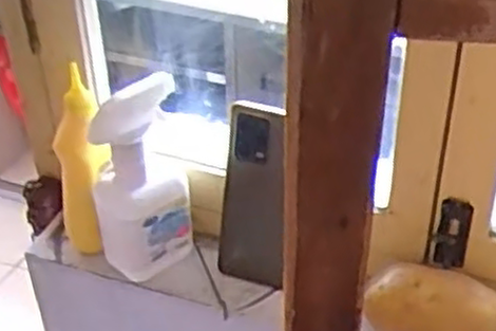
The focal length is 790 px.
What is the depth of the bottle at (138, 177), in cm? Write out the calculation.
Opposite edges: (126, 86), (153, 277)
Physical size ≈ 17.1 cm
Size in the image = √((153 − 126)² + (277 − 86)²) = 193 px
Distance from the camera = focal length × physical size / size in the image = 790 × 17.1 / 193 = 70.0 cm
